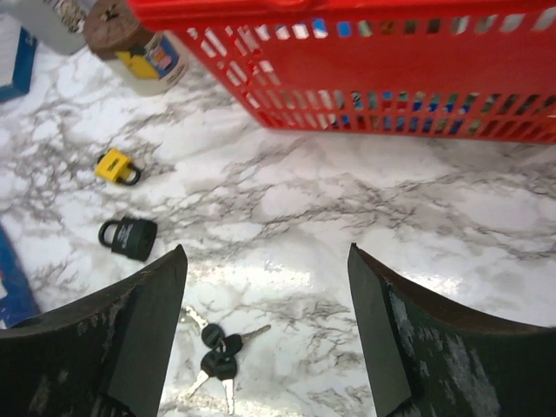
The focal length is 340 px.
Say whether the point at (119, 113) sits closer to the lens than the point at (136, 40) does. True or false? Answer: false
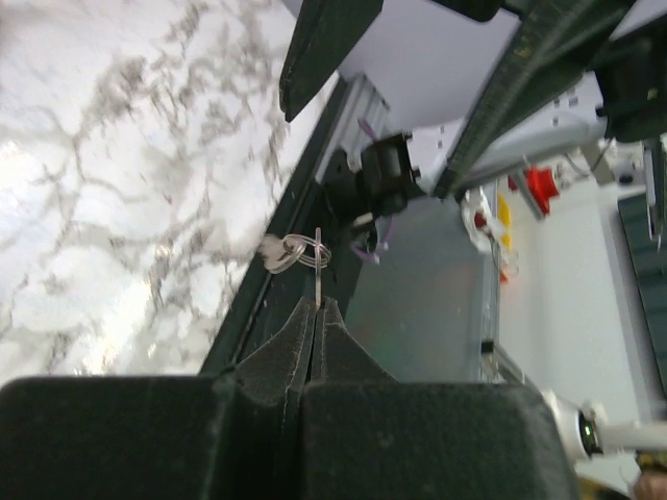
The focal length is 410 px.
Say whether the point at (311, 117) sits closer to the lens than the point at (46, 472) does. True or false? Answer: false
